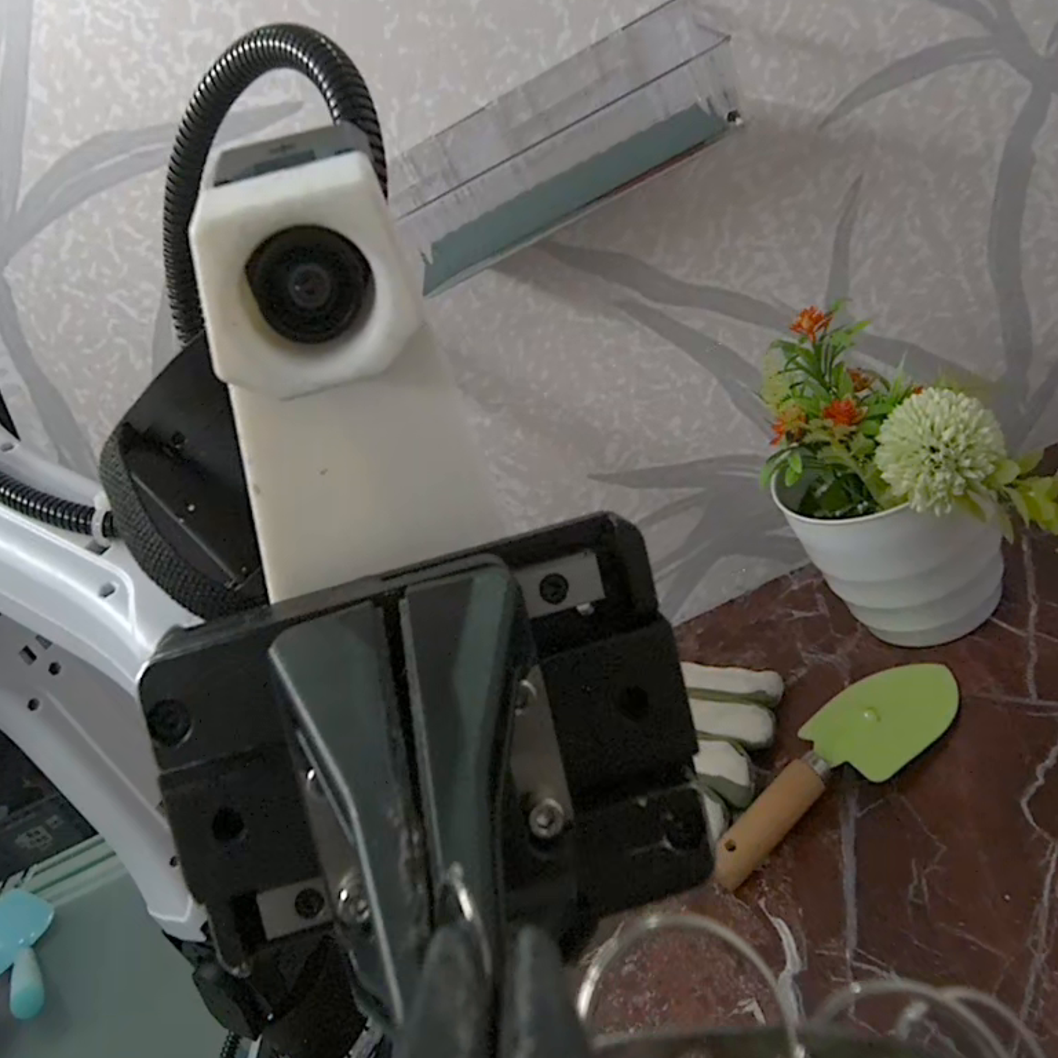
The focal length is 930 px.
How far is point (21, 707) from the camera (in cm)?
44.5
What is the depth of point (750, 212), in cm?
71.7
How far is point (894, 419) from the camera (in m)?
0.53
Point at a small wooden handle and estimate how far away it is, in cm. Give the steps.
Pixel: (795, 790)
Endpoints: (713, 881), (819, 763)
Size in pixels = √((819 − 713)² + (881 − 763)²) = 159 px
Physical size ≈ 8.9 cm
Depth = focal length × physical size ÷ size in pixels = 930 × 8.9 ÷ 159 = 52.1 cm
